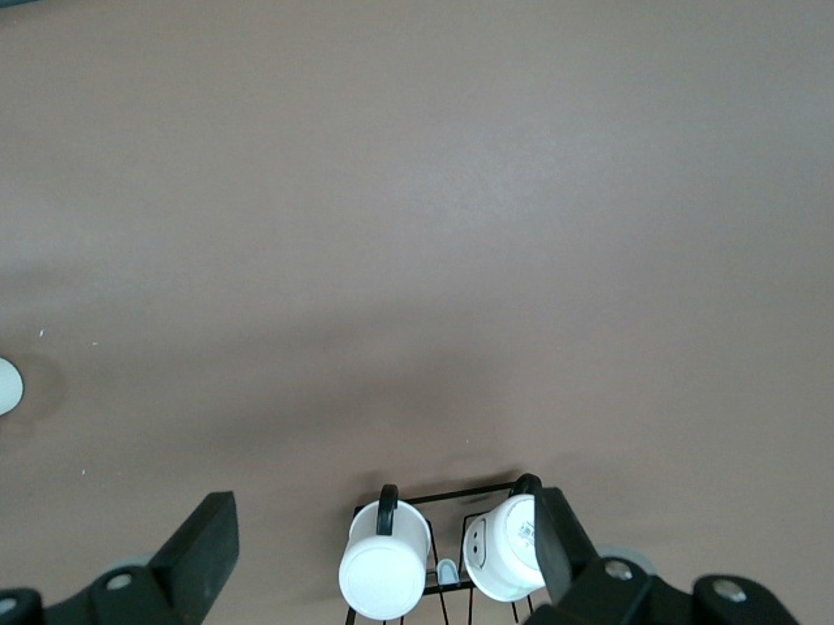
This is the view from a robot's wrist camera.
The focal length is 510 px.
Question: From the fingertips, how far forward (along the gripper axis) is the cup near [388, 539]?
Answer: 32.6 cm

